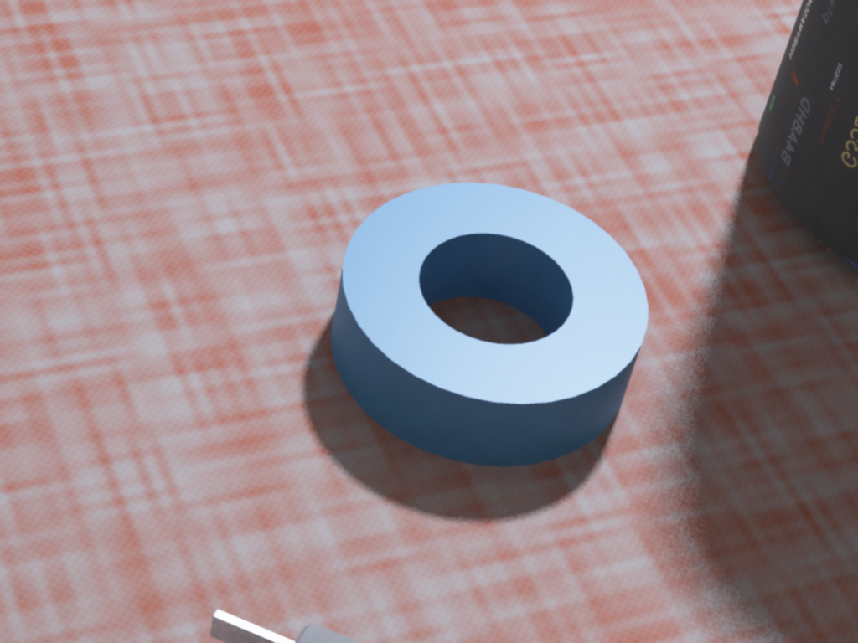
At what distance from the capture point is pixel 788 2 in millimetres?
533

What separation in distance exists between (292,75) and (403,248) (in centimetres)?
8.1

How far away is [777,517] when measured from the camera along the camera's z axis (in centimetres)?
40.7

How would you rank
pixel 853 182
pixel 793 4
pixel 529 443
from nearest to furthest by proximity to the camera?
1. pixel 529 443
2. pixel 853 182
3. pixel 793 4

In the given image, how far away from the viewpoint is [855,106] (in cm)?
43.5

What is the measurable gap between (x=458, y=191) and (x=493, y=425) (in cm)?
6.0

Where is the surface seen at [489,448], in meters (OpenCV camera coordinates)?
(0.012, 0.025, 0.401)

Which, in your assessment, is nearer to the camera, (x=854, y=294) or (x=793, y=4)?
(x=854, y=294)

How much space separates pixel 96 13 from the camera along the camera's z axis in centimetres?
48.5

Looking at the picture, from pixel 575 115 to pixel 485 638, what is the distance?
15.7cm

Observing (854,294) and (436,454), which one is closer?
(436,454)

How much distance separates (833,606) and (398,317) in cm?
10.2

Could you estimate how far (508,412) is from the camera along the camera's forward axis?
1.291 feet

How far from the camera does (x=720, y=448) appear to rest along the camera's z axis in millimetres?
418

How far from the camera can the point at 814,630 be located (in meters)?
0.389

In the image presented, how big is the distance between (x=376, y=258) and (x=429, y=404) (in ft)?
0.118

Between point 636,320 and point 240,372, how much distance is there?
0.266 ft

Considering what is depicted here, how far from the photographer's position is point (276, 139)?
18.25 inches

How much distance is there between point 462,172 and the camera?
18.33 inches

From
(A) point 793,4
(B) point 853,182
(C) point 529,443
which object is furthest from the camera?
(A) point 793,4

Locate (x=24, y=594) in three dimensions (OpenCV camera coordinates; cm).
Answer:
(-7.3, 4.9, 36.6)

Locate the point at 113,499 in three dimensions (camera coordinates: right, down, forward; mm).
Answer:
(-60, 34, 385)
